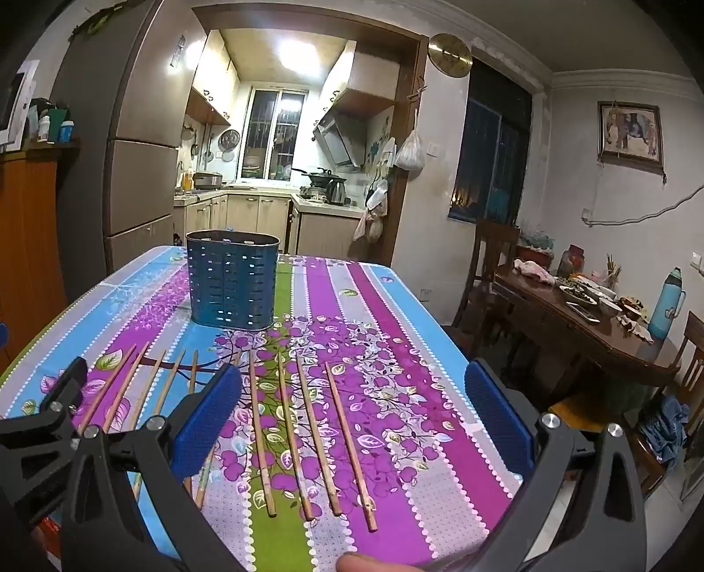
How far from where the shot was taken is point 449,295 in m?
1.979

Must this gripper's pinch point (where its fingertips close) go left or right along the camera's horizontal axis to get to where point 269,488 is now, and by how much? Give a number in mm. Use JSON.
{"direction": "left", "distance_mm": 75}

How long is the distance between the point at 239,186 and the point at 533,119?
3.301m

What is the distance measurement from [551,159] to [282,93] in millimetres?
3339

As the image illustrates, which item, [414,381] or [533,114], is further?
[533,114]

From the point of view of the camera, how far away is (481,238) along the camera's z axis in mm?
1824

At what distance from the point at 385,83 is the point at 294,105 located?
212.9 cm

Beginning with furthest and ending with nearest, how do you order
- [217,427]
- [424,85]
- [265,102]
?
[265,102], [424,85], [217,427]

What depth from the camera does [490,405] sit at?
85mm

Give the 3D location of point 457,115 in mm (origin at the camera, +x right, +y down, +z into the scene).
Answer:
(693, -1168, 1429)

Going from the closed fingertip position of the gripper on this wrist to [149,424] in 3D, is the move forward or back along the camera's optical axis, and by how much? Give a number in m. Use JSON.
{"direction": "back", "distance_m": 0.072}

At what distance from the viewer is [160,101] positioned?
2.307 ft

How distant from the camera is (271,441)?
23.5 cm

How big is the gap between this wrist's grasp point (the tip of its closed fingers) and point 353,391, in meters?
0.219

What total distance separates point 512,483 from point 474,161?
1998 millimetres

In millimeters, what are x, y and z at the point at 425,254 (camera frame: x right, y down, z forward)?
(484, -242, 1771)

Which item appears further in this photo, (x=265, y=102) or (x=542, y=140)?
(x=265, y=102)

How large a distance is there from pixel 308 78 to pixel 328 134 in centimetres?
107.4

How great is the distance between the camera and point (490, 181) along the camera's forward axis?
179.0 cm

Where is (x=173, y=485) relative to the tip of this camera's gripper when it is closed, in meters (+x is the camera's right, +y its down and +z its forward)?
(-0.043, 0.008, -0.090)

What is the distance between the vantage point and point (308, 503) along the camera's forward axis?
0.580ft

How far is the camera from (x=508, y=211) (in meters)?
1.974

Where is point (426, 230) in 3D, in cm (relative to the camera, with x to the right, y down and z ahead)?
(47.6, -39.4, 169.9)

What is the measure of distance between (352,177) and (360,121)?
2.013 feet

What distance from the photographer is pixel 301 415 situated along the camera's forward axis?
0.908 feet

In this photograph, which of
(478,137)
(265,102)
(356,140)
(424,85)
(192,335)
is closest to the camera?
(192,335)

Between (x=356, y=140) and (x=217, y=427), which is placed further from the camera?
(x=356, y=140)
